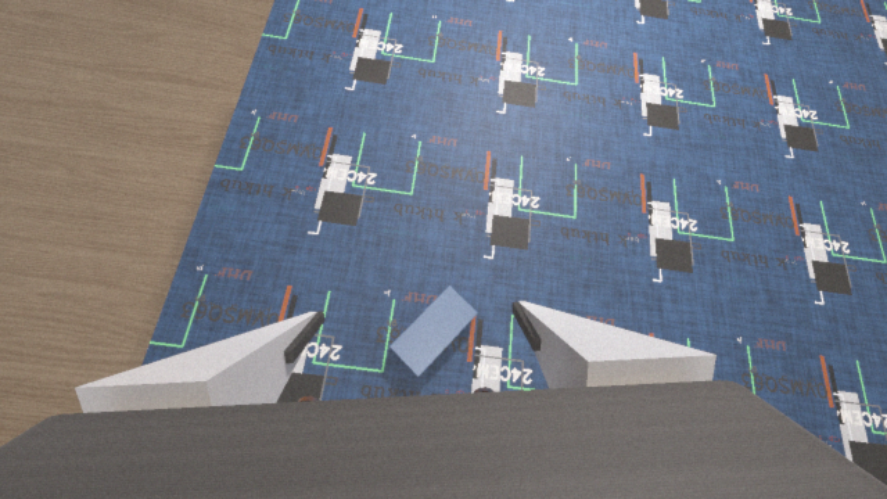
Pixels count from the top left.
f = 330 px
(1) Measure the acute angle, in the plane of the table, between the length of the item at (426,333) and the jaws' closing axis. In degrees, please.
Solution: 43
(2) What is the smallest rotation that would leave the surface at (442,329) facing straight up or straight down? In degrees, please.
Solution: 0
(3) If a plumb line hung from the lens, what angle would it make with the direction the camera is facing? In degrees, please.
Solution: 17
